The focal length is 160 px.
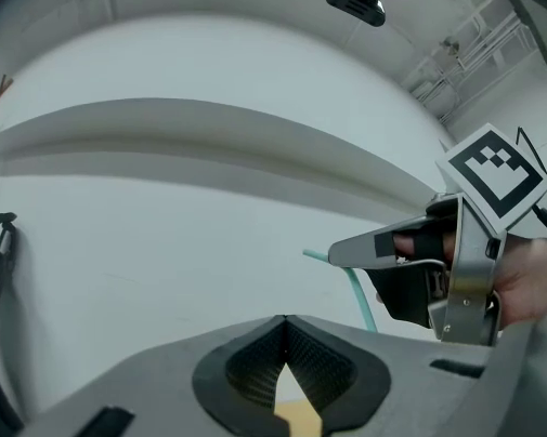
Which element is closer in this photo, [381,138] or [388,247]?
[388,247]

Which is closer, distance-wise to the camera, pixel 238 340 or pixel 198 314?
pixel 238 340

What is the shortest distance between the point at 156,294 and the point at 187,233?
174 mm

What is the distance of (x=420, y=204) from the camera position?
68.2 cm

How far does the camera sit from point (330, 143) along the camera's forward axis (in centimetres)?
45.2

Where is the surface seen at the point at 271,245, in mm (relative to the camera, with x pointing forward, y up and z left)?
(446, -73, 6)

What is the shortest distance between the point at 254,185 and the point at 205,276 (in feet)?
0.96

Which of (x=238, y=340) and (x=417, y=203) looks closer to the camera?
(x=238, y=340)

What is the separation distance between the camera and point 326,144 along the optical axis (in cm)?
45.7

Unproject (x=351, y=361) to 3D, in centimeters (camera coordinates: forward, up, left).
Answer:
(4.4, -5.4, -2.9)

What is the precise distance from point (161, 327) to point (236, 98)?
59.7 centimetres

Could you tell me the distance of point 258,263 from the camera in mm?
419

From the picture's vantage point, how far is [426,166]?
59.8 cm

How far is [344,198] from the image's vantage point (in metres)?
0.58

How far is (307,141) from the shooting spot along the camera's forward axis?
45.6 centimetres

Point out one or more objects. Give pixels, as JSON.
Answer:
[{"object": "straw", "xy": [359, 287]}]

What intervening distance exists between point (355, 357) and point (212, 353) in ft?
0.19

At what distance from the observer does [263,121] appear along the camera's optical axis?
408 millimetres
